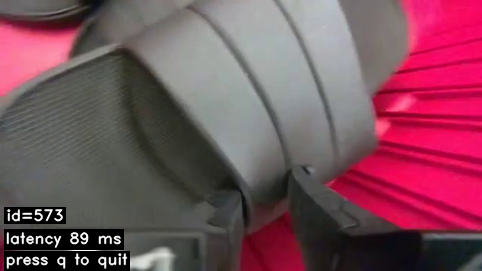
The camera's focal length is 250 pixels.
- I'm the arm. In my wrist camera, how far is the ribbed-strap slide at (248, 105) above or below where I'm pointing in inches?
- You need 1.3 inches up.
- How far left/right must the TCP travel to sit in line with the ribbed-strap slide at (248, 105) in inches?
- From here, 0.3 inches left.
